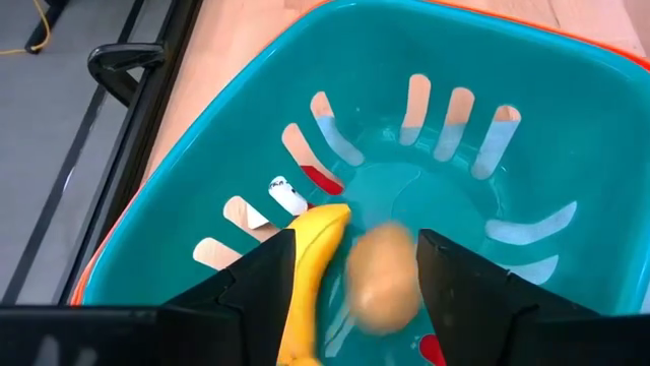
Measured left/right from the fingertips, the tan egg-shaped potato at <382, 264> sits 2 cm to the right.
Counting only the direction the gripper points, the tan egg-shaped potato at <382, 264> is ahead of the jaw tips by 6 cm.
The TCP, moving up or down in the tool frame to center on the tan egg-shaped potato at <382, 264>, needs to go 5 cm down.
